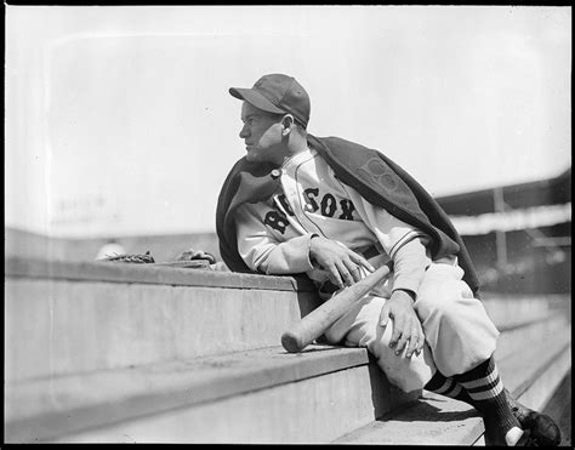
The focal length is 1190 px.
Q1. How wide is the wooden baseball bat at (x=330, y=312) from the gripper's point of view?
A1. ~0.06 m

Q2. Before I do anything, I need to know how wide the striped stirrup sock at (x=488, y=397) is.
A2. ~0.10 m

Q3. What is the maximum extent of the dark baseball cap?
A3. ~0.26 m

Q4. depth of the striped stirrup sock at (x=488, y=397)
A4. ~3.52 m

